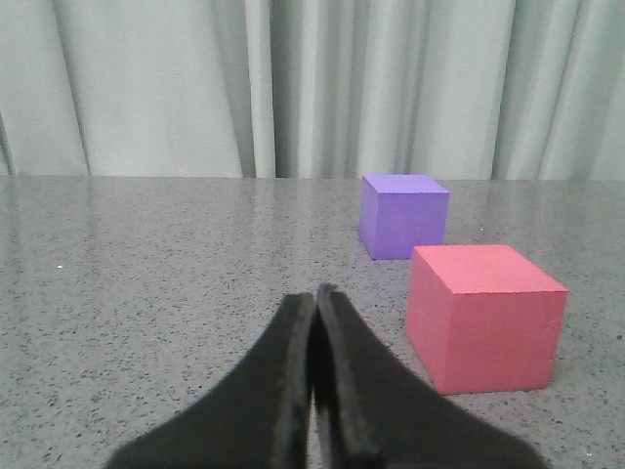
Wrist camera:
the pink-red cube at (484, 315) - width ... 85mm.
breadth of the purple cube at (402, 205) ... 76mm.
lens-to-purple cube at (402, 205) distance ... 392mm.
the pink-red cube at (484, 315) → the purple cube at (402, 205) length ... 167mm.
